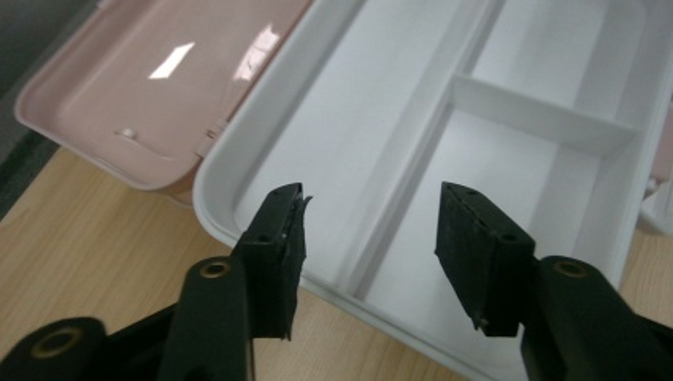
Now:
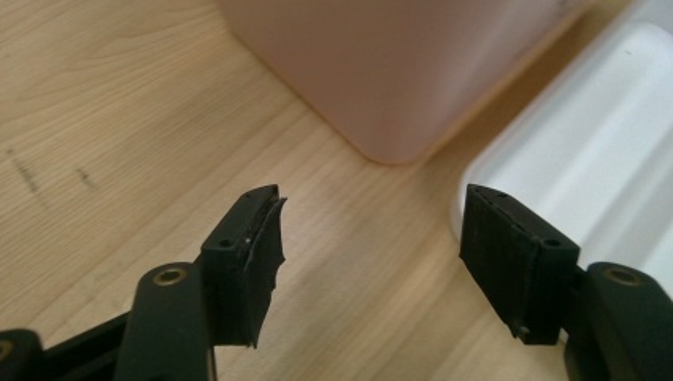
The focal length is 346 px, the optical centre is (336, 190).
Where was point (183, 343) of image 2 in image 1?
on the gripper
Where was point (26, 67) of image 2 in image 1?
hidden
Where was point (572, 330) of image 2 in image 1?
on the gripper
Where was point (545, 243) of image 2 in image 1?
on the gripper
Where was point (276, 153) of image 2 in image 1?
[388, 367]
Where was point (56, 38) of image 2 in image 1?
hidden
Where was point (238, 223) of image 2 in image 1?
on the gripper
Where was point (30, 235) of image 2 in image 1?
out of view
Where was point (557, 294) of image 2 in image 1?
on the gripper
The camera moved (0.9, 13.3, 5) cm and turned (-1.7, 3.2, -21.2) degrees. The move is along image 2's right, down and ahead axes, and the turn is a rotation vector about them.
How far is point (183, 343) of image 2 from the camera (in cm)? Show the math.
Same point in image 1: it moves with the camera, so can't triangulate
Depth ≈ 5.2 cm
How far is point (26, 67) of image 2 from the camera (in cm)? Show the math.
Same point in image 1: hidden, so can't triangulate
Depth ≈ 19.0 cm
